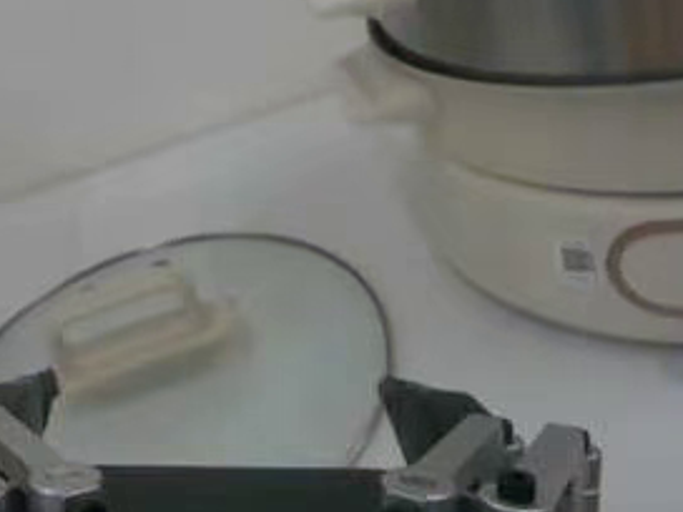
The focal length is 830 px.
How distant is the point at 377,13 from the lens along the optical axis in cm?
37.9

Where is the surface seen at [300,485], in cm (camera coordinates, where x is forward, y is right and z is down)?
(16.6, -0.9, 4.4)

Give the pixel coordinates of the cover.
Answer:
[174, 350]

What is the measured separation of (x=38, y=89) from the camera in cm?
68.3

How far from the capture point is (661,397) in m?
0.405

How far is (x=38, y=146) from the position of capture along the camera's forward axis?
0.709 metres

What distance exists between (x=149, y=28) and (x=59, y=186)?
0.164m

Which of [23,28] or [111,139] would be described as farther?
[111,139]

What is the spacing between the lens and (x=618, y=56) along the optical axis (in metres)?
0.330

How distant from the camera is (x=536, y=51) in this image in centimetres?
34.5

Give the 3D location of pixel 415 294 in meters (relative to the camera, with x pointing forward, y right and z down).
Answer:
(0.496, 0.040, 0.021)

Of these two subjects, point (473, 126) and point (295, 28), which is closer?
point (473, 126)

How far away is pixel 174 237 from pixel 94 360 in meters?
0.170

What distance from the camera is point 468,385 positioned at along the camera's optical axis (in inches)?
17.07

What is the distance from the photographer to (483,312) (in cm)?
47.2

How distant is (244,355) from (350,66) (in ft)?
0.568

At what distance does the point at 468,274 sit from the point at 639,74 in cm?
16.5

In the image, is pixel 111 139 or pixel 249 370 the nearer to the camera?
pixel 249 370
